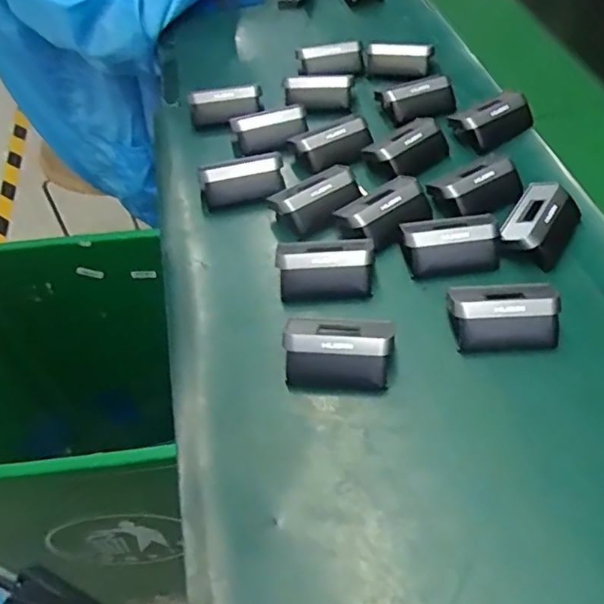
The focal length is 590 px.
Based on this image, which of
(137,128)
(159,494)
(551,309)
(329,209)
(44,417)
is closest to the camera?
(551,309)

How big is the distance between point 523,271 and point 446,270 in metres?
0.060

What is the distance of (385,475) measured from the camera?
35.3cm

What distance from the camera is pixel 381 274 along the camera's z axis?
448 mm

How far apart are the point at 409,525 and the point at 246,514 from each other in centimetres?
9.3

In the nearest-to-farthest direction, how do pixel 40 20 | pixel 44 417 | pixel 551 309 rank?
pixel 551 309, pixel 40 20, pixel 44 417

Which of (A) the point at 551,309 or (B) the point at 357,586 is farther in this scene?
(A) the point at 551,309

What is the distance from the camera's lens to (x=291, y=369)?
0.396 m

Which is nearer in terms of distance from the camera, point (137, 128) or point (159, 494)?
point (159, 494)

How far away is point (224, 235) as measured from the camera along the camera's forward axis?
0.504 metres

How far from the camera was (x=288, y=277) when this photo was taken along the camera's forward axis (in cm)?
44.5

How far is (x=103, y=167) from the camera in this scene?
0.961 m

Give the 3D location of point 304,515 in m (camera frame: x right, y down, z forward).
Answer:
(0.002, 0.122, 0.341)

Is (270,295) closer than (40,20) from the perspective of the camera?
Yes

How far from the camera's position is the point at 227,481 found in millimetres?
359

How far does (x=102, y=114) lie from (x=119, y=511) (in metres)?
0.533

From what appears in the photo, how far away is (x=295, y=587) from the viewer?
31.9cm

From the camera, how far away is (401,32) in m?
0.734

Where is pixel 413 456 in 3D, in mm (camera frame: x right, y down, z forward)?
(69, 95, 362)

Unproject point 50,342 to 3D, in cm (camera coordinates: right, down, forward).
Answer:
(-35.9, 5.7, 88.4)

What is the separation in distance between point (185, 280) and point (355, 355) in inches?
5.98

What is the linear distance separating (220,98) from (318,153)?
0.432 feet

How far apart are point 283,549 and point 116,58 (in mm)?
637
